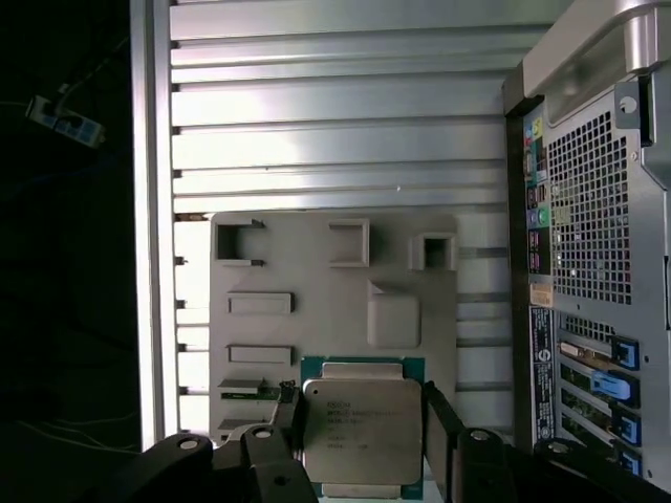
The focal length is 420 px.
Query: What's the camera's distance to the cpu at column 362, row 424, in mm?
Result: 145 millimetres
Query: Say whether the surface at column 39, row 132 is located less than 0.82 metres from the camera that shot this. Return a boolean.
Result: false
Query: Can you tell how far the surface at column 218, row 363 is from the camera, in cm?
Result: 37 centimetres
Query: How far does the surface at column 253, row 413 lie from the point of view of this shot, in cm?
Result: 37 centimetres
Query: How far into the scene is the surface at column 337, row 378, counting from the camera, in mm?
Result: 148 millimetres
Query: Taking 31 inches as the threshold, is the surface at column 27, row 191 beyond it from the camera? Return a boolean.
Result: true
